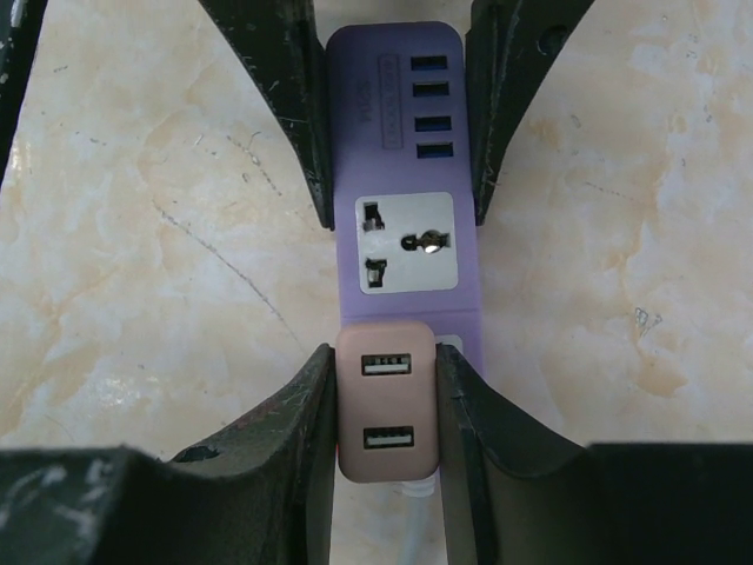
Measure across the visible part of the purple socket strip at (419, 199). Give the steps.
Actual size ≈ 4.7 cm
Edges: (335, 204), (471, 196)
Size in the image = √((471 − 335)² + (204 − 196)²) = 136 px
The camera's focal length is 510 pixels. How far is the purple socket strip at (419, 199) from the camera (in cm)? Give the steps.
Depth = focal length × actual size / size in the image = 510 × 4.7 / 136 = 17.6 cm
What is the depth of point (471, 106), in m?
0.169
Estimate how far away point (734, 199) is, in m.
0.214
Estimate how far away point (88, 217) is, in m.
0.201
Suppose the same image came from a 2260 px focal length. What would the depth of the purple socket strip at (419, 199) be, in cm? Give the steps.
Depth = focal length × actual size / size in the image = 2260 × 4.7 / 136 = 78.1 cm
